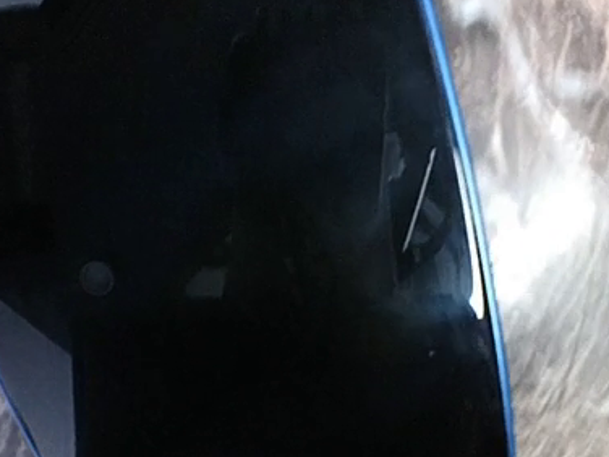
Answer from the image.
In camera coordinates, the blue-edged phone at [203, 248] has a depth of 7.2 cm.
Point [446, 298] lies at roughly 7.5 cm from the camera.
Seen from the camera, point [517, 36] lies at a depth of 7.0 cm.
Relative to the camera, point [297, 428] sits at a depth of 7.8 cm.
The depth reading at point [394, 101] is 6.9 cm.
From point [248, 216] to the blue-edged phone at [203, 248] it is 0.7 cm.
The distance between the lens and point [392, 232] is 7.2 cm.
